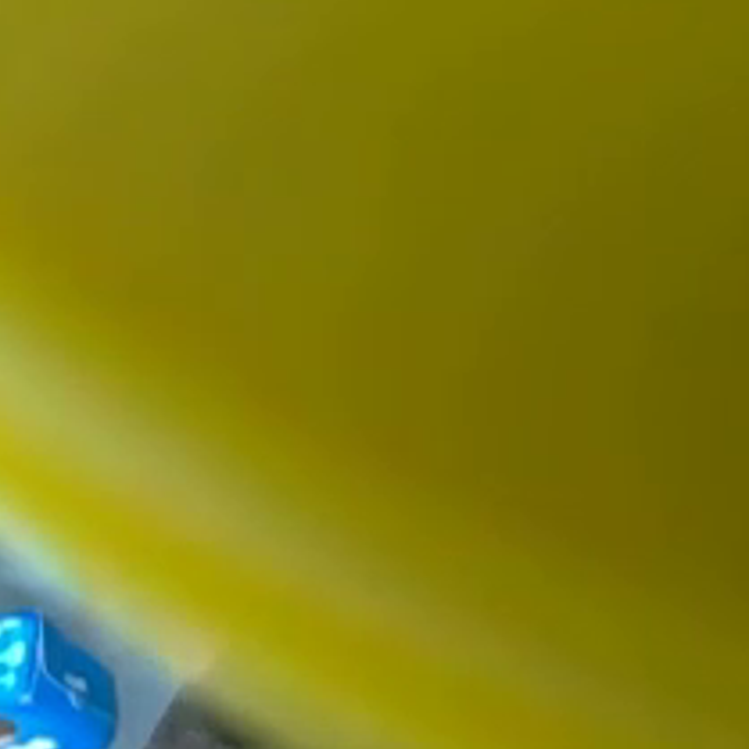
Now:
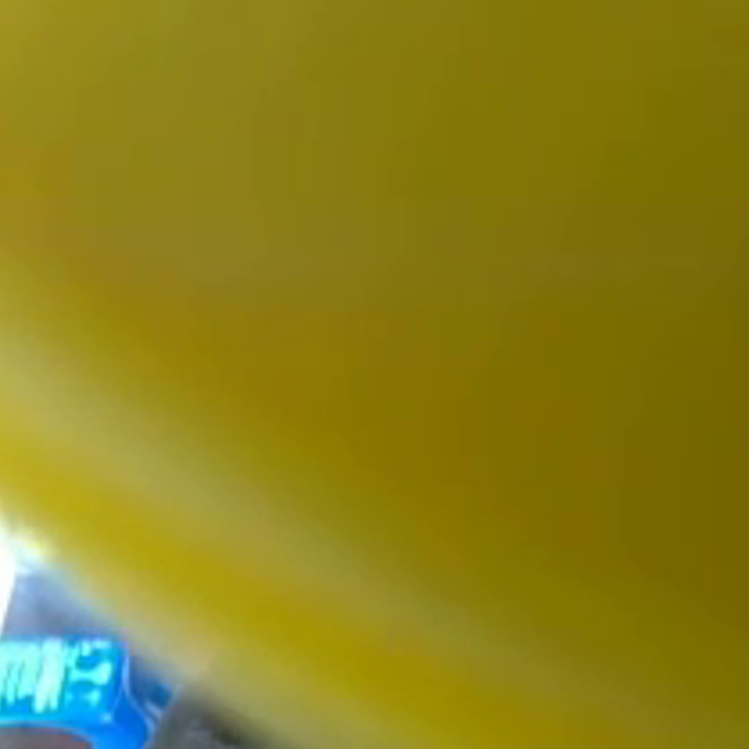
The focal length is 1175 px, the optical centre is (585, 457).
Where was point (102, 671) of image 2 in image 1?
[15, 652]
